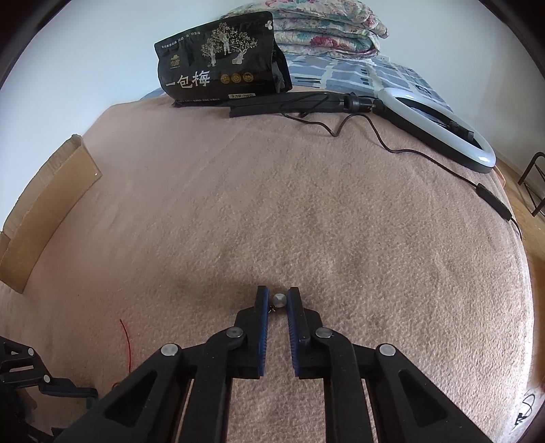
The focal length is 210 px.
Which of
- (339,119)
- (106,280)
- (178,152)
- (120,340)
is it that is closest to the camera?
(120,340)

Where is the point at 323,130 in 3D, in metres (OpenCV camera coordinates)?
(0.059, -0.129, 0.226)

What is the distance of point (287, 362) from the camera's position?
4.02 inches

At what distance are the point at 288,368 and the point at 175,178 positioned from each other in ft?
0.644

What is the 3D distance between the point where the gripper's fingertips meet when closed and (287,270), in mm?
17

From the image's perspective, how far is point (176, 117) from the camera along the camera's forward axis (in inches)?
11.33

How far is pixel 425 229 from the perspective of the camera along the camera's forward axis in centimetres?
14.2

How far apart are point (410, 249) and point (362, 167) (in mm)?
94

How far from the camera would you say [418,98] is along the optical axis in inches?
11.77

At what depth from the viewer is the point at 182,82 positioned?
26.3 cm

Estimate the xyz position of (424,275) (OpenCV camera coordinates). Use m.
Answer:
(0.109, 0.028, 0.122)

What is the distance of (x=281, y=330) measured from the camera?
11.3cm

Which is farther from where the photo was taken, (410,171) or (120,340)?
(410,171)

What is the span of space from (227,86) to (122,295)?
11.92 inches

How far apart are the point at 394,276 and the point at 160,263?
16.8cm

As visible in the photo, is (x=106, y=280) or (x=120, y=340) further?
(x=106, y=280)

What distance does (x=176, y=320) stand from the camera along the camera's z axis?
11.8 centimetres

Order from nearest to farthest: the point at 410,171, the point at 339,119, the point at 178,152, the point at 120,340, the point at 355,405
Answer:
the point at 355,405
the point at 120,340
the point at 410,171
the point at 178,152
the point at 339,119

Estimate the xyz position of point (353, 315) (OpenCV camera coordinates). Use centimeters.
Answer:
(4.7, 4.7, 11.4)

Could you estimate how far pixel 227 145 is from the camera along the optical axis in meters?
0.217

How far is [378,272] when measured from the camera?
0.127 meters

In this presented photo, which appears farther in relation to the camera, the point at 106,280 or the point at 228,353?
the point at 106,280

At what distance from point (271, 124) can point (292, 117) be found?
34 mm

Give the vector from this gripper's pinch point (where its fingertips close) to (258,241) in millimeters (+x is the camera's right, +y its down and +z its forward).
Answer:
(-12, -33, 17)

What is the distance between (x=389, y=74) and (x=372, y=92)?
42.1 cm

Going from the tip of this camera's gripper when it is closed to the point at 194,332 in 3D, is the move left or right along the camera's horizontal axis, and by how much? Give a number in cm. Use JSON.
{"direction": "left", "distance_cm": 5.0}

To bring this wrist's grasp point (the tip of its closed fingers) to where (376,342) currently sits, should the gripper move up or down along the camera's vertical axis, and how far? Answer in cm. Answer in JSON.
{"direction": "down", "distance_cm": 2.6}
